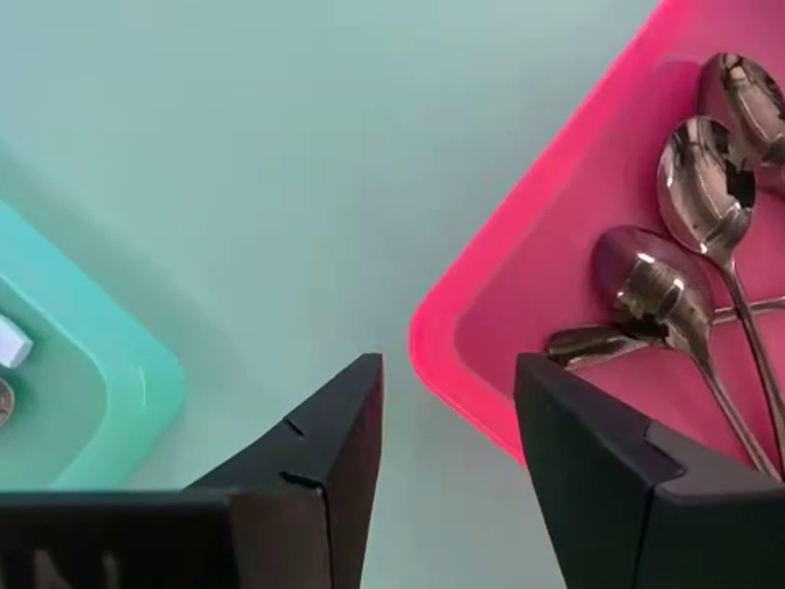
1. In the approach direction, what's the distance between the fingertips and the pink bin located at column 547, row 229? A rough figure will do. Don't use digits.
thirteen centimetres
2. How far must the arm move sideways so the gripper is aligned with the pink bin located at column 547, row 229? A rough figure will do. Don't use digits.
right by five centimetres
